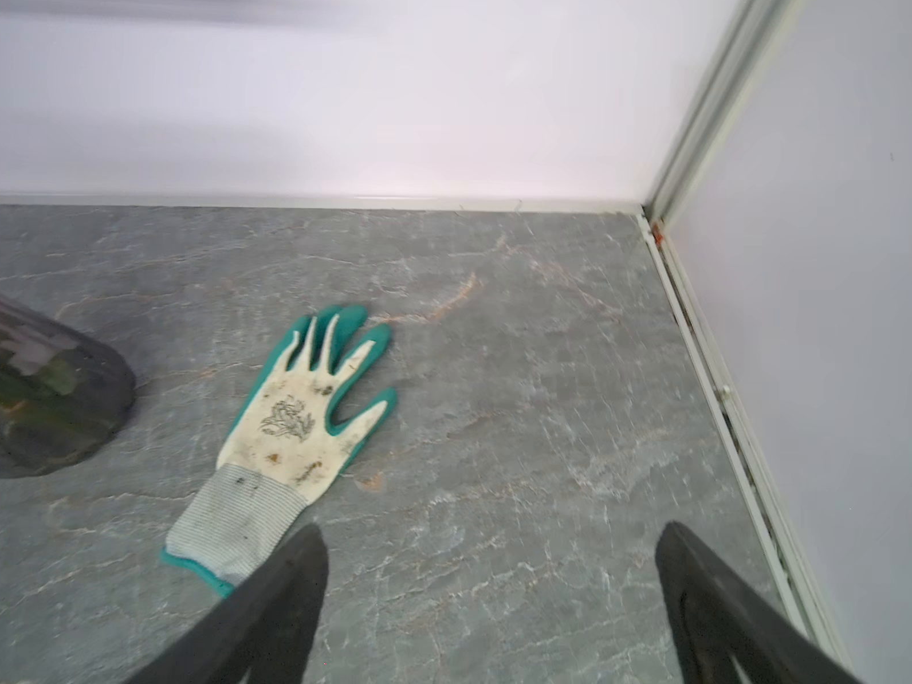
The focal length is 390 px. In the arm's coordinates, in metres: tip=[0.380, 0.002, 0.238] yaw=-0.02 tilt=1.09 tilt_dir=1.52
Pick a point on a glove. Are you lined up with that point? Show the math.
Glove: at (286, 451)
Where the gripper would land, going straight down: (468, 600)
Gap right in the image ≈ -0.147 m
Gap up in the image ≈ 0.088 m
Image right, in the arm's axes = (cos(yaw), sin(yaw)) = (cos(-0.02), sin(-0.02)) = (1.000, -0.020)
Image up, in the arm's axes = (-sin(yaw), cos(yaw)) = (0.020, 1.000)
Move = gap right * image right + gap up * image up = -0.147 * (1.000, -0.020) + 0.088 * (0.020, 1.000) = (-0.145, 0.091) m
New position = tip + move = (0.380, 0.002) + (-0.145, 0.091) = (0.235, 0.093) m
Distance to move = sqrt((-0.145)^2 + 0.091^2) = 0.171 m
Lined up (within 0.02 m)? 0.171 >= 0.02, so no
